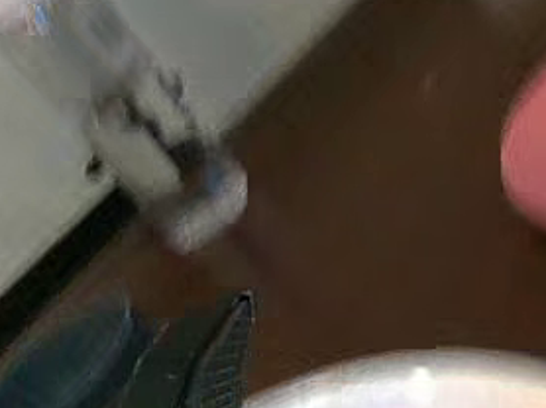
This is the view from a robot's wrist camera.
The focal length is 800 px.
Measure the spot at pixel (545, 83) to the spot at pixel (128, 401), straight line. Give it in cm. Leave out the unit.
38.0
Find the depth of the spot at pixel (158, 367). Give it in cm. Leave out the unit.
8.8
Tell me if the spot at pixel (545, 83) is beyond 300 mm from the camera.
Yes.
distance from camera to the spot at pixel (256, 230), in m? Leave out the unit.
0.557
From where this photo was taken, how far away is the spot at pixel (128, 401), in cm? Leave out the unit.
8.3
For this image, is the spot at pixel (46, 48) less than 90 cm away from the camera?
Yes.
